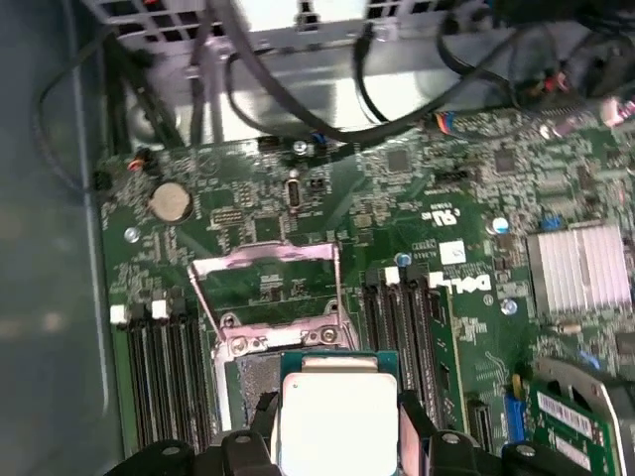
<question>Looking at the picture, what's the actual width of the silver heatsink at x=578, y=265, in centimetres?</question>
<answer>About 4.9 cm, judging by the image.</answer>
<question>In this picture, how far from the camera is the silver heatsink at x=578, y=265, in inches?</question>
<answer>It's roughly 7.9 in from the lens.</answer>
